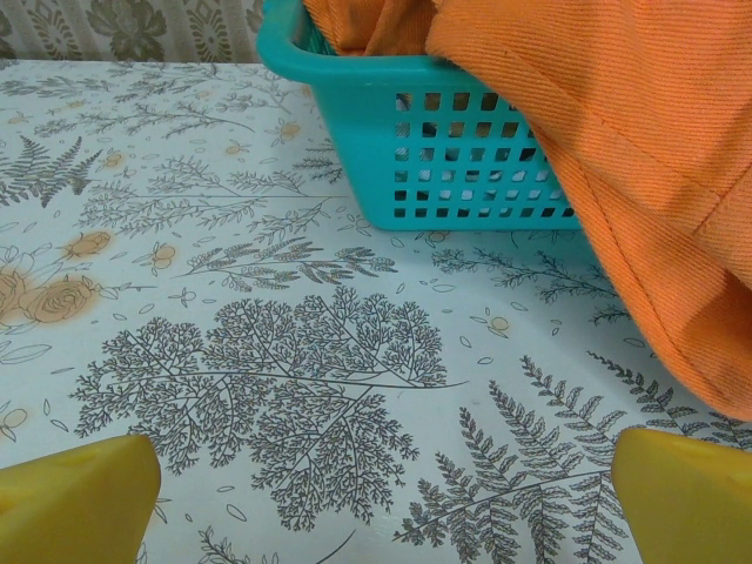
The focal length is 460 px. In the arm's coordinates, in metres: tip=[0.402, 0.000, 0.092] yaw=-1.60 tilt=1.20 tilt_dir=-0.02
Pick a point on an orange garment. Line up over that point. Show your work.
Orange garment: pixel (632, 88)
Going straight down, the gripper lands at: (387, 552)
Error right in the image ~ 0.070 m
Error up in the image ~ 0.087 m
Image right, in the arm's axes = (cos(yaw), sin(yaw)) = (cos(-1.60), sin(-1.60)) = (-0.029, -1.000)
Image up, in the arm's axes = (-sin(yaw), cos(yaw)) = (1.000, -0.029)
Move = error right * image right + error up * image up = 0.070 * (-0.029, -1.000) + 0.087 * (1.000, -0.029) = (0.085, -0.073) m
Target = tip + move = (0.402, 0.000) + (0.085, -0.073) = (0.487, -0.073) m
Length of the move = sqrt(0.085**2 + (-0.073)**2) = 0.112 m
Lined up before moving (within 0.02 m)? 0.112 >= 0.02, so no
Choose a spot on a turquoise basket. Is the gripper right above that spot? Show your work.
Turquoise basket: pixel (440, 155)
Going straight down, the gripper lands at: (387, 552)
Error right in the image ~ 0.025 m
Error up in the image ~ 0.133 m
Image right, in the arm's axes = (cos(yaw), sin(yaw)) = (cos(-1.60), sin(-1.60)) = (-0.029, -1.000)
Image up, in the arm's axes = (-sin(yaw), cos(yaw)) = (1.000, -0.029)
Move = error right * image right + error up * image up = 0.025 * (-0.029, -1.000) + 0.133 * (1.000, -0.029) = (0.132, -0.029) m
Target = tip + move = (0.402, 0.000) + (0.132, -0.029) = (0.534, -0.029) m
Length of the move = sqrt(0.132**2 + (-0.029)**2) = 0.135 m
Lined up (within 0.02 m)? 0.135 >= 0.02, so no
